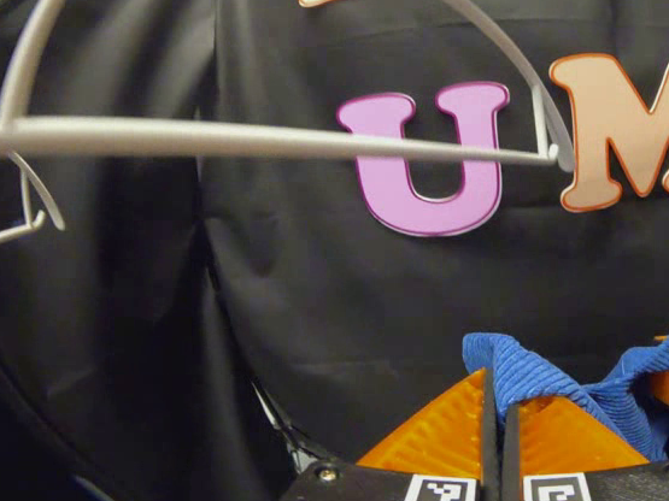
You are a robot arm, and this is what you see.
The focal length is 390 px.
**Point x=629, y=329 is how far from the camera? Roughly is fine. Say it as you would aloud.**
fifty-six centimetres

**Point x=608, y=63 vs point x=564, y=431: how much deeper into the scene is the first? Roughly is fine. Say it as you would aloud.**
thirty-four centimetres

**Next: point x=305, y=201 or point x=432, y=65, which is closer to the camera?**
point x=432, y=65

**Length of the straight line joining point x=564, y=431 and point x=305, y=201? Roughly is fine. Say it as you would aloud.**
seventy centimetres

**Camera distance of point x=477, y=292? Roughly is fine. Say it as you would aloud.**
sixty-six centimetres

